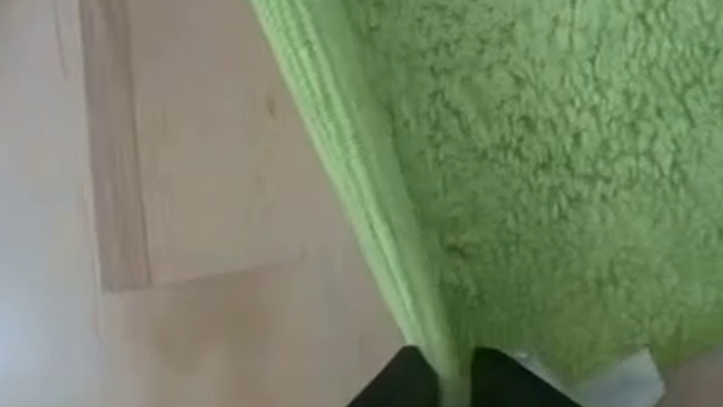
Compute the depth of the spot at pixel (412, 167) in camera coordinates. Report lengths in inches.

4.6 in.

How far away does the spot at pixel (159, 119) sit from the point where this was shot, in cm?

13.8 cm.

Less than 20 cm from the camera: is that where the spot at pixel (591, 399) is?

Yep.

